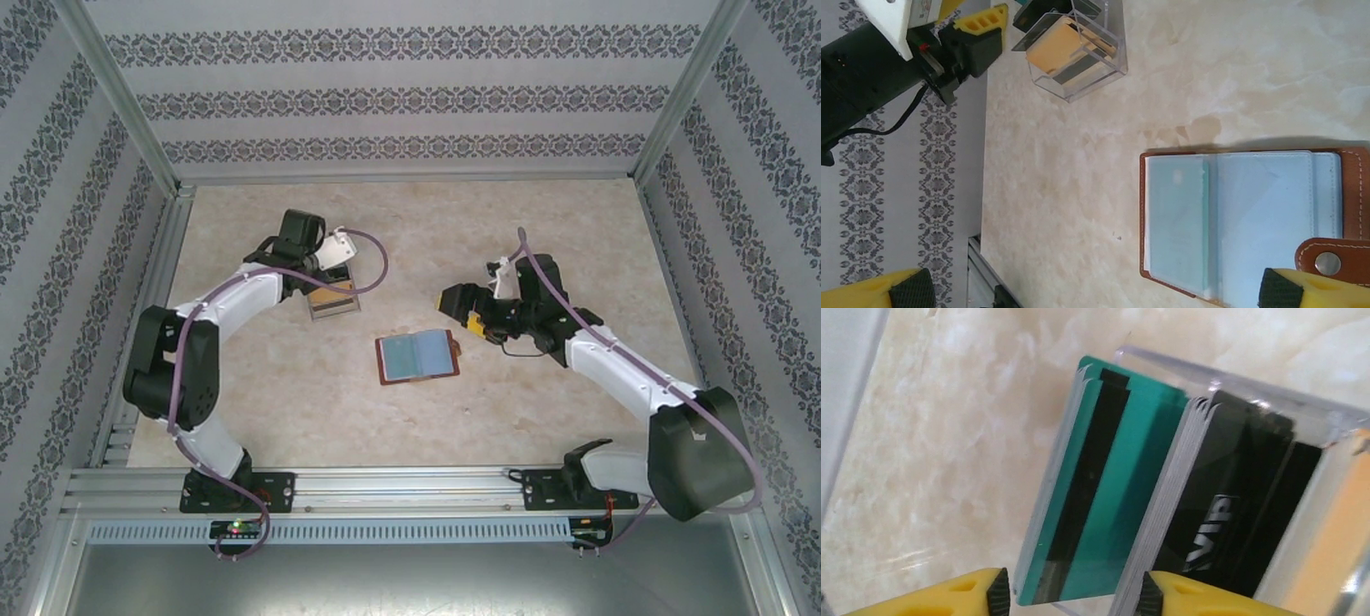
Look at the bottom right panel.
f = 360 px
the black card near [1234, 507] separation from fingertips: 0.064 meters
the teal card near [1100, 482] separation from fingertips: 0.043 meters
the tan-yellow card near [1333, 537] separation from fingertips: 0.076 meters
